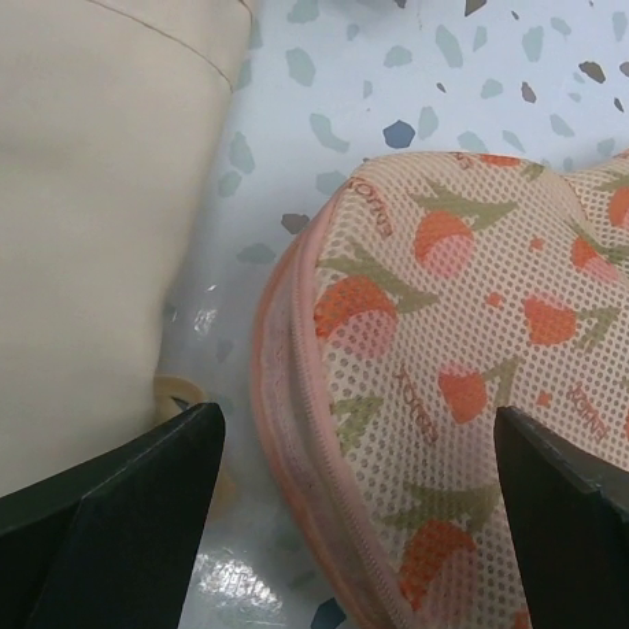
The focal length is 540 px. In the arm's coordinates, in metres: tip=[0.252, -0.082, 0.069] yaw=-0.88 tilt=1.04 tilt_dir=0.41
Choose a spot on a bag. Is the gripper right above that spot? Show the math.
Bag: pixel (557, 315)
Spot straight below the gripper: (357, 421)
Gap right in the image ≈ 0.073 m
Gap up in the image ≈ 0.035 m
Image right, in the arm's axes = (cos(yaw), sin(yaw)) = (cos(-0.88), sin(-0.88)) = (0.637, -0.771)
Image up, in the arm's axes = (-sin(yaw), cos(yaw)) = (0.771, 0.637)
Move = gap right × image right + gap up × image up = 0.073 × (0.637, -0.771) + 0.035 × (0.771, 0.637) = (0.073, -0.034) m
Goal = tip + move = (0.252, -0.082) + (0.073, -0.034) = (0.325, -0.116) m
Length of the move = √(0.073² + (-0.034)²) = 0.081 m
Lined up (within 0.02 m)? 0.081 ≥ 0.02, so no
